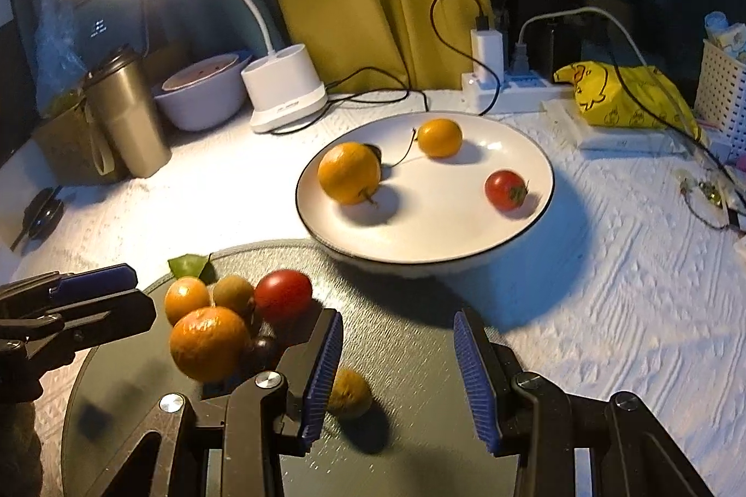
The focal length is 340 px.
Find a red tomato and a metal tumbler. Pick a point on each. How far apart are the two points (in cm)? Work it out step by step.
Red tomato: pixel (505, 190), depth ≈ 20.1 cm
Metal tumbler: pixel (124, 120), depth ≈ 28.0 cm
Offset in the image plane ≈ 39.9 cm
Depth offset = 28.0 - 20.1 = 7.9 cm
Total distance = √(offset in the image plane² + depth offset²) = √(39.9² + 7.9²) = 40.7 cm
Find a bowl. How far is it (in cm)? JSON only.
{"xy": [201, 92], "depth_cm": 34.1}
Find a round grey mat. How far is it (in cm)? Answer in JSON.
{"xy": [402, 482], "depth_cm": 11.2}
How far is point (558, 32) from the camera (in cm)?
27.7
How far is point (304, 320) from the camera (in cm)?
17.8
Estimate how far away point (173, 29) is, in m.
0.392
